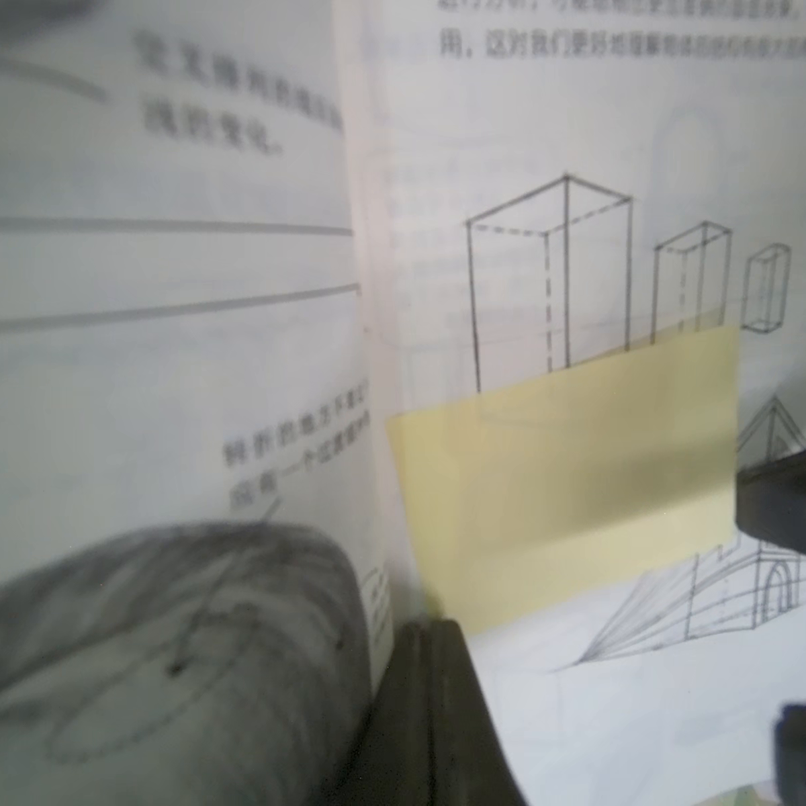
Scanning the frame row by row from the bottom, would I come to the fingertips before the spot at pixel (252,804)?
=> No.
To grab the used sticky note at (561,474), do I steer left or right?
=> Aligning the TCP with the used sticky note at (561,474) requires a shift to the right.
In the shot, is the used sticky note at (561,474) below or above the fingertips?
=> The used sticky note at (561,474) appears above the fingertips in the shot.
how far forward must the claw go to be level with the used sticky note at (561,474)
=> Along the gripper's pointing direction, the used sticky note at (561,474) lies ahead of the fingertips by 1.8 centimetres.
